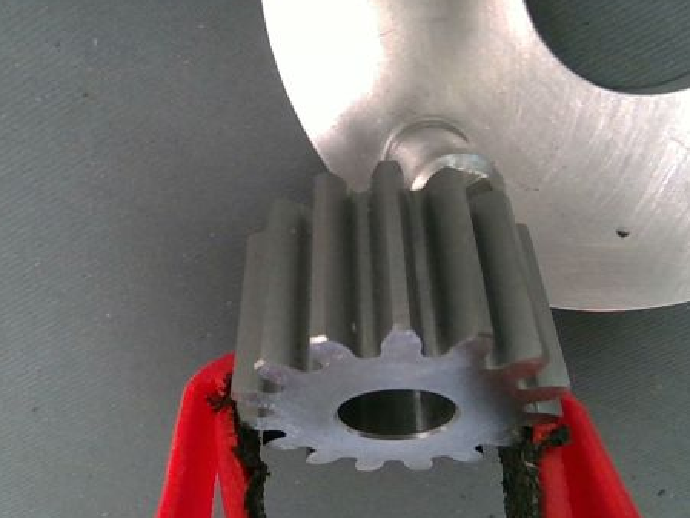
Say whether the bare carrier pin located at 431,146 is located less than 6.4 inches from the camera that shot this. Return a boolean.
True
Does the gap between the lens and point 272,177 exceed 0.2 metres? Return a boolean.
False
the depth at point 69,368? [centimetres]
Roughly 12.9 centimetres.
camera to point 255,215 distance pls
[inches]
Roughly 4.6 inches.
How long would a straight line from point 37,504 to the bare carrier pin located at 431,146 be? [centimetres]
Roughly 12.7 centimetres.
